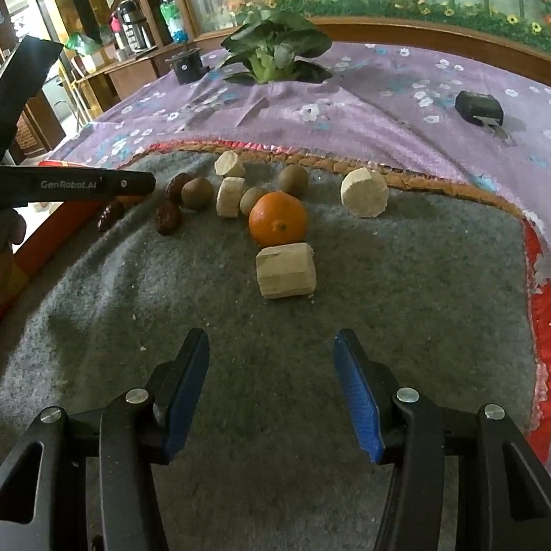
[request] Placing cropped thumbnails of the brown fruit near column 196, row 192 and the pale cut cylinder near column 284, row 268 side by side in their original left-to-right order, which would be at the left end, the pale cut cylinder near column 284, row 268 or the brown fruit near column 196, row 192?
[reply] The brown fruit
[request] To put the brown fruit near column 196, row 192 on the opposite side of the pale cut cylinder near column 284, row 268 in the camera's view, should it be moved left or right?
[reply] Right
